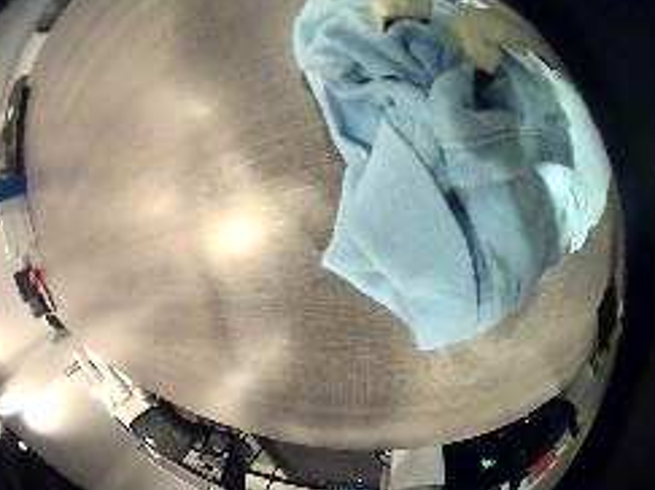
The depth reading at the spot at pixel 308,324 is 5.1 inches.
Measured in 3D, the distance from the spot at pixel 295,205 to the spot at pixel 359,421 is 8.1 inches.
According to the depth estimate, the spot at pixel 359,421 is 6.2 inches from the camera.
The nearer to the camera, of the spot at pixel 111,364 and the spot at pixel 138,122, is the spot at pixel 138,122.
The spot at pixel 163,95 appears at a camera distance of 3.5 inches.
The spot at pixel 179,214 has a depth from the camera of 4.5 inches.
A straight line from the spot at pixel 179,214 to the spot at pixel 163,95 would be 3.5 inches long.
